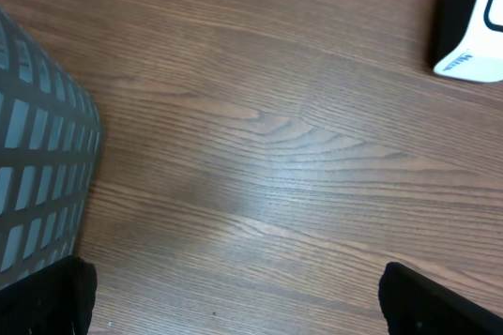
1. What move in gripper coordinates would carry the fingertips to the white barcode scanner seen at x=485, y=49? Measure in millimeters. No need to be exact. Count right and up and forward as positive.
255, 45, 259
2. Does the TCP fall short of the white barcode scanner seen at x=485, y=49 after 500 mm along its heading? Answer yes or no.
No
